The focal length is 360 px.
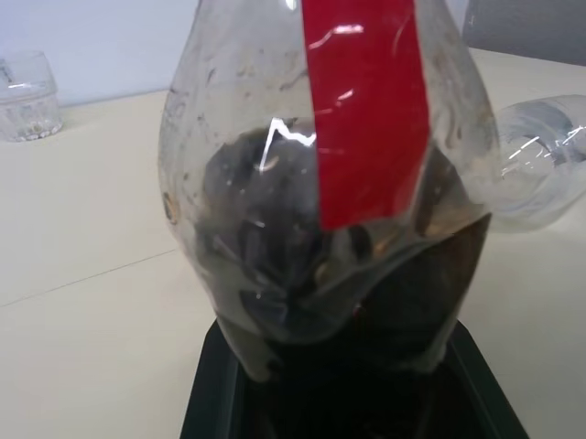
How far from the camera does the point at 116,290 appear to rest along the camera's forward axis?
195mm

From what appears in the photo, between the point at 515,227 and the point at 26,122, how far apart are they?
467 mm

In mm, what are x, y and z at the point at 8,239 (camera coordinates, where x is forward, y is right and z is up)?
(239, -193, -12)

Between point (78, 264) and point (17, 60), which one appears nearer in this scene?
point (78, 264)

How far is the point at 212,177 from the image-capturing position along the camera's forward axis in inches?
5.56

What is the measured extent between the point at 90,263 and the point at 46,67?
0.325 meters

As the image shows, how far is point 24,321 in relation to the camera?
0.591ft

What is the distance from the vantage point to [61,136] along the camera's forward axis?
0.397 m

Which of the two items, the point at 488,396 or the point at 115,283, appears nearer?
the point at 488,396

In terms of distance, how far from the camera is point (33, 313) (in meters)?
0.184

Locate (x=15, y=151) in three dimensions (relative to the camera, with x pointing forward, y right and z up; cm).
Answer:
(36.9, -29.1, 7.3)

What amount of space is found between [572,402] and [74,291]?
235mm

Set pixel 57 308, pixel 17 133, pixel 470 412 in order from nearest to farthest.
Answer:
pixel 470 412 → pixel 57 308 → pixel 17 133

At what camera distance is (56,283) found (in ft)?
0.664

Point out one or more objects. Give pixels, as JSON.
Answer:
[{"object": "bottle", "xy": [320, 183]}, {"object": "dark drink", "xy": [403, 293]}]

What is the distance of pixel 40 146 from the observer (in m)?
0.376

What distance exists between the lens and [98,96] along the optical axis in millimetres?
515
